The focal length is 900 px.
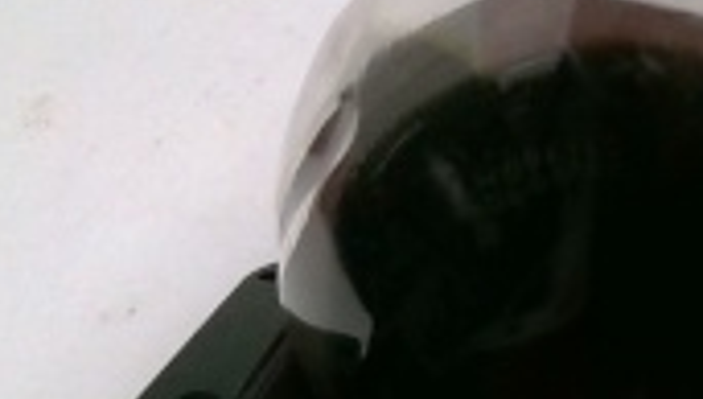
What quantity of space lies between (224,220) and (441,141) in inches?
6.44

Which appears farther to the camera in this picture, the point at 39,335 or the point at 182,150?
the point at 182,150

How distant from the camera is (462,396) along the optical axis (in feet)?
0.23

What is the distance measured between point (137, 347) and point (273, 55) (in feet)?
0.28

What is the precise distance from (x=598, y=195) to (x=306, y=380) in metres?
0.04

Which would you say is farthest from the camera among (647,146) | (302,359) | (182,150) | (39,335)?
(182,150)

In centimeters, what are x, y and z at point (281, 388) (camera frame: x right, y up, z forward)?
(-0.6, -1.8, 8.7)

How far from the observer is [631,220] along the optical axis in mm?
64

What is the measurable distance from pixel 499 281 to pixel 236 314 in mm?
38

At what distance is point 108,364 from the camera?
0.22 meters

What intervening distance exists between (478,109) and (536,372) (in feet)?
0.07

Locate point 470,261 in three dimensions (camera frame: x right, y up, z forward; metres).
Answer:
(0.009, -0.005, 0.069)

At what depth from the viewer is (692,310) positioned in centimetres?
6.3

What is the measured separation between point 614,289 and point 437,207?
0.01m

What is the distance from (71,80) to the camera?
261 mm

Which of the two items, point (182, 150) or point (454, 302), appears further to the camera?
point (182, 150)

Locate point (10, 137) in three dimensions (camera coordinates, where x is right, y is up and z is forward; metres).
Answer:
(-0.083, 0.014, 0.254)

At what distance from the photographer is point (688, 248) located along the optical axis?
0.06 meters

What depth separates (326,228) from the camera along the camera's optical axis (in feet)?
0.26

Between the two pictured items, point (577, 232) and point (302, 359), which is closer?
point (577, 232)

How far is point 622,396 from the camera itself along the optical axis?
65 millimetres

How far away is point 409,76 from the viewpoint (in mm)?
76

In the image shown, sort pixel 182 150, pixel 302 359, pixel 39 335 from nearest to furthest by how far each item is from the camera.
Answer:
pixel 302 359, pixel 39 335, pixel 182 150
